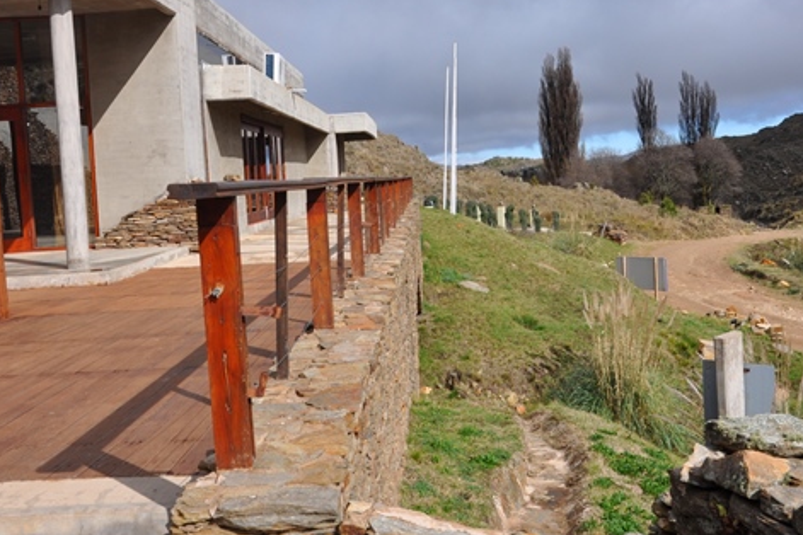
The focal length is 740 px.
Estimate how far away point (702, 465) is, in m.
4.684
